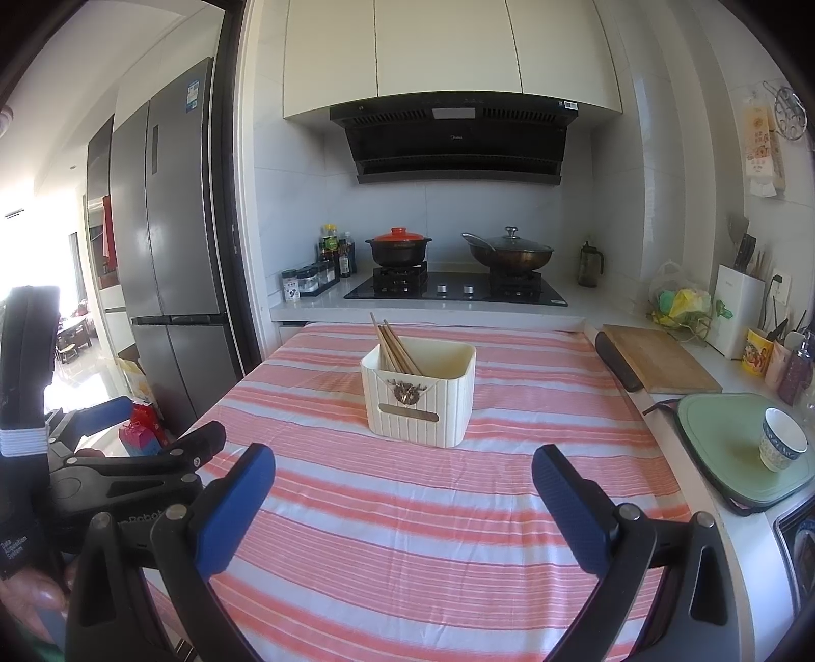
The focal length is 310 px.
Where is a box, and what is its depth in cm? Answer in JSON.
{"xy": [428, 410], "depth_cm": 44.7}
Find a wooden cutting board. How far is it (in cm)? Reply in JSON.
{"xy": [660, 361], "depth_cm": 50.4}
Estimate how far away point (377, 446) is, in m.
0.48
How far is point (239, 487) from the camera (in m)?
0.09
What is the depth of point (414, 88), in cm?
78.2
